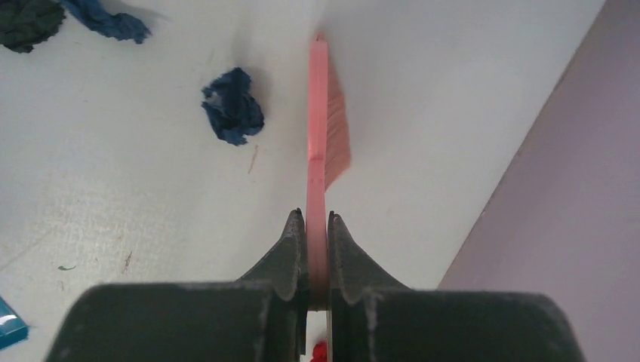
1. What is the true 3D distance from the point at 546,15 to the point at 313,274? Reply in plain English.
The point at 546,15 and the point at 313,274 sit about 32.5 cm from each other.
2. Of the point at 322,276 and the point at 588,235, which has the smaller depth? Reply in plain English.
Looking at the point at 322,276 and the point at 588,235, what sits nearer the lens is the point at 322,276.
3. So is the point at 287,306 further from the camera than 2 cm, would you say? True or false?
True.
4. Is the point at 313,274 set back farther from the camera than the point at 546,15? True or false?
False.
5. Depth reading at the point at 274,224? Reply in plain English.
The photo places the point at 274,224 at a depth of 29.7 cm.
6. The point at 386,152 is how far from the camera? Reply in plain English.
The distance between the lens and the point at 386,152 is 29.6 cm.
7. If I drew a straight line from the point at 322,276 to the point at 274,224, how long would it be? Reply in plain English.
The distance separating the point at 322,276 and the point at 274,224 is roughly 21.6 cm.
